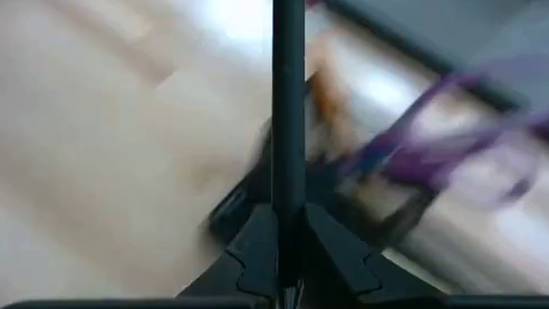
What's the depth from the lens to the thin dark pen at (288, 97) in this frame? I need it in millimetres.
108 millimetres.
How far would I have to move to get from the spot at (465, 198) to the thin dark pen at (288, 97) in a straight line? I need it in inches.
12.5 inches.
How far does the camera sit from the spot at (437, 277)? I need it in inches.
12.2 inches.
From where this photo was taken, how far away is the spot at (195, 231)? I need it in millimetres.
270 millimetres.
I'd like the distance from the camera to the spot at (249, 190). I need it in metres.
0.286 metres.
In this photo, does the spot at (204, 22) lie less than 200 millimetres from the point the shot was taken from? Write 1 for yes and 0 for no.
0
